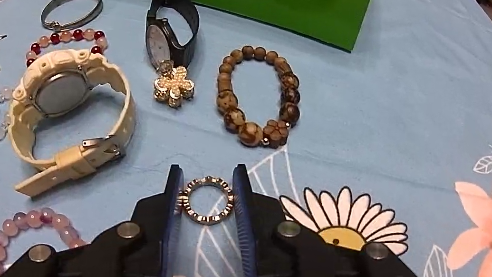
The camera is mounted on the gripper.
Would a gripper entering from the left border of the photo reach the black watch at x=164, y=46 sooner than one entering from the right border?
yes

Would the cream watch at x=58, y=81 be cut away before the middle if you cropped the photo bit by bit from its right side?
no

If the black watch at x=164, y=46 slides right in the image, does the sideways gap between it and the cream watch at x=58, y=81 get smaller?
no

